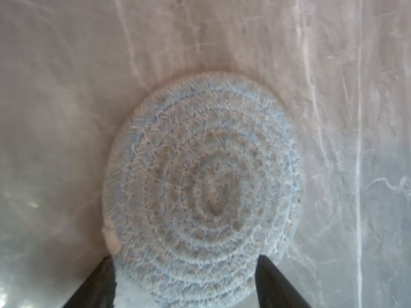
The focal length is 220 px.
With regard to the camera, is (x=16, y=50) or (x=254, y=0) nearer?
(x=16, y=50)

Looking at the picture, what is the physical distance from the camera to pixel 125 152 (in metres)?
0.09

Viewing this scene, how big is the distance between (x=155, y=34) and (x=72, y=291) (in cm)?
10.7

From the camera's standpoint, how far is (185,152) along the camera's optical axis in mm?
103

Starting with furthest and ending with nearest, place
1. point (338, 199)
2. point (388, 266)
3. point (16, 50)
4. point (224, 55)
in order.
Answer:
point (388, 266)
point (338, 199)
point (224, 55)
point (16, 50)

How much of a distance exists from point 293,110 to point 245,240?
0.07 metres

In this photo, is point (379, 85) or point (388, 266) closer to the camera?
point (379, 85)

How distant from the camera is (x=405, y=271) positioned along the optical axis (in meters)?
0.19

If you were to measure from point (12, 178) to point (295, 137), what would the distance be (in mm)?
133

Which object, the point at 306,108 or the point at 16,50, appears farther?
the point at 306,108

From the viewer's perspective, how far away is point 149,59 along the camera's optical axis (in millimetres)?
92

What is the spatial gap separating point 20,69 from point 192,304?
12.3 cm

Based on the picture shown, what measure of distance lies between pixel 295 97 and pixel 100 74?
10.0 centimetres

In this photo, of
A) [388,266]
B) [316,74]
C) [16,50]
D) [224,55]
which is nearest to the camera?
[16,50]

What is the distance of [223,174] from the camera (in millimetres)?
114

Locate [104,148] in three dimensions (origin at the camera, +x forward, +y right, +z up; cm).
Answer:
(8.9, -4.2, 0.2)

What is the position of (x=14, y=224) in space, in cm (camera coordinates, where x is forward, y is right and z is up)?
(7.9, -7.2, -2.5)

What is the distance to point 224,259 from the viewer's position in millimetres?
120

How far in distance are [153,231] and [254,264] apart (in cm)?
6.1

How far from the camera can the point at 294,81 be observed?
124mm

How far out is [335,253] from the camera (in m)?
0.15

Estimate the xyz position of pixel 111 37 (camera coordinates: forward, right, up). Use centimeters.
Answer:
(8.4, -3.8, 4.4)

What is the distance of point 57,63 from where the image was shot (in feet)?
0.26
